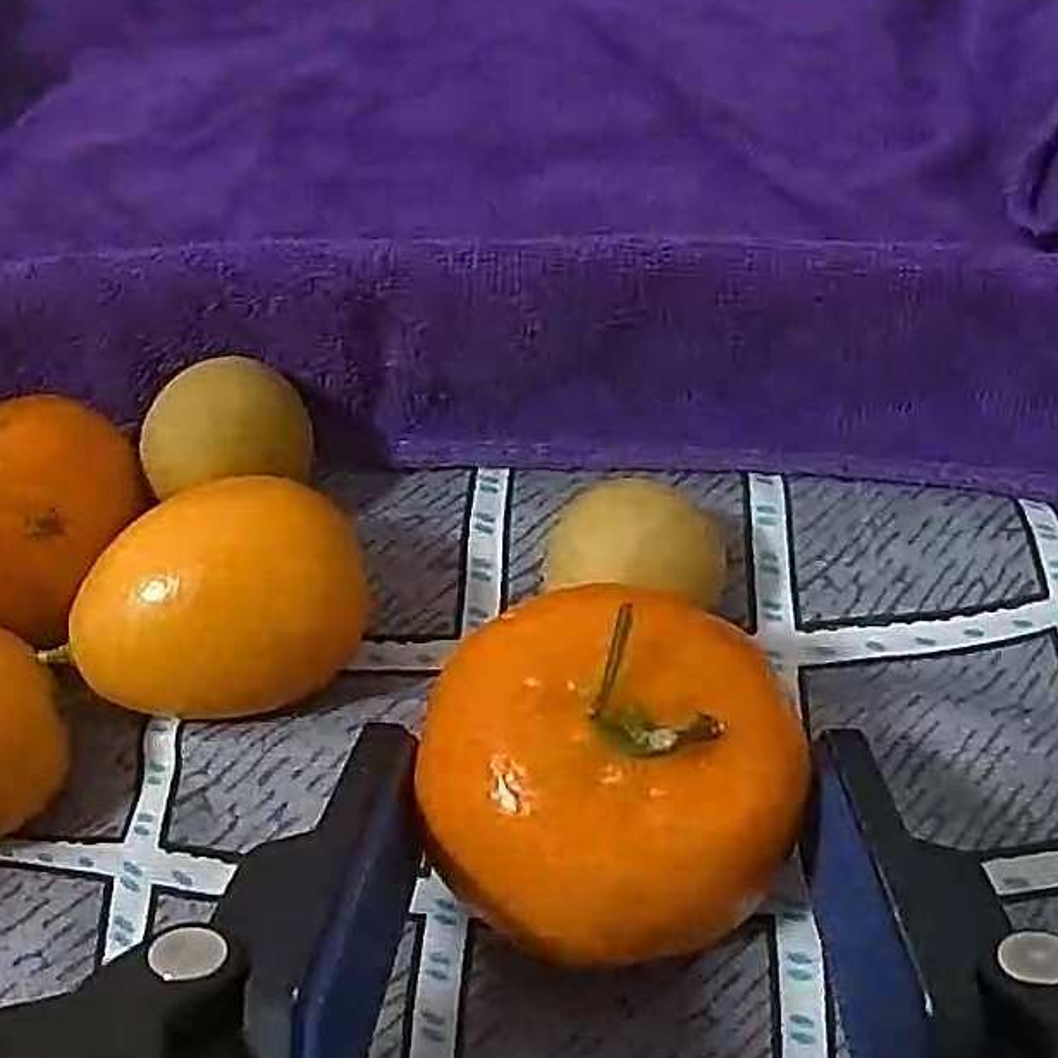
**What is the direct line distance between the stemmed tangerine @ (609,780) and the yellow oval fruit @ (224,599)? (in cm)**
5.8 cm

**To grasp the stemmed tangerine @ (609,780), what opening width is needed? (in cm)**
3.9 cm

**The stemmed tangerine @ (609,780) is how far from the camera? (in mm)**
98 mm

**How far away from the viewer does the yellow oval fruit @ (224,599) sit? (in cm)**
12.6 cm

